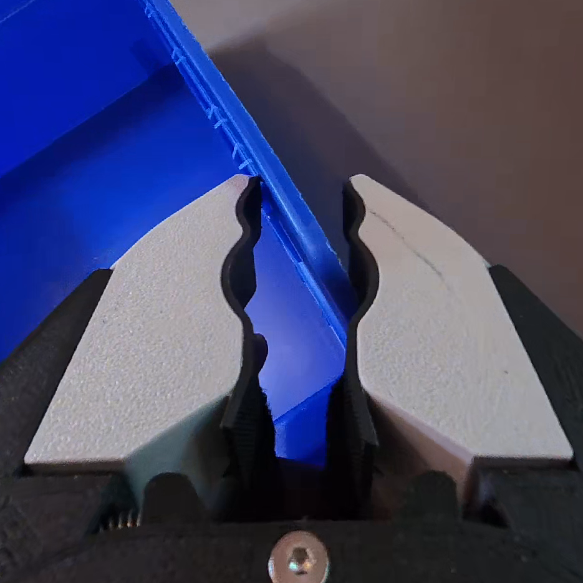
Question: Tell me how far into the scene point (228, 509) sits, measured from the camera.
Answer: 16.7 cm

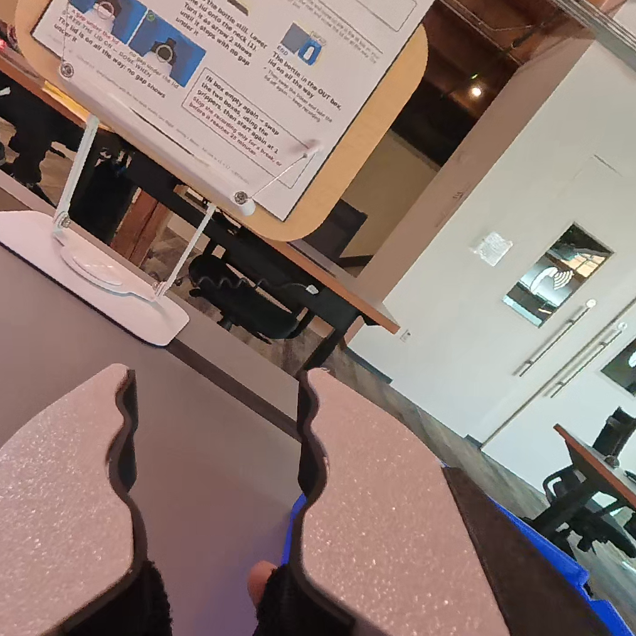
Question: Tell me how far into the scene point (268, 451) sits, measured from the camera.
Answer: 45.6 cm

